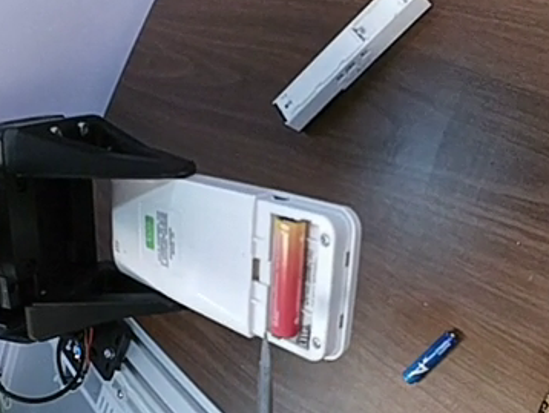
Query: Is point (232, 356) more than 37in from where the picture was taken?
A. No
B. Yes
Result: A
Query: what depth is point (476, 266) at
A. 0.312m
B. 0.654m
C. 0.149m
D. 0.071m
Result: A
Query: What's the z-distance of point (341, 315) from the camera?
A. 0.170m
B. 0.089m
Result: A
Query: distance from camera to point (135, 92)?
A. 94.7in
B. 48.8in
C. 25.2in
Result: C
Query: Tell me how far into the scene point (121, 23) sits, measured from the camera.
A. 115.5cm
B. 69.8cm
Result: B
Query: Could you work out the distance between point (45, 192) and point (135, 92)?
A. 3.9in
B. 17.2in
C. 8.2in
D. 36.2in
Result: B
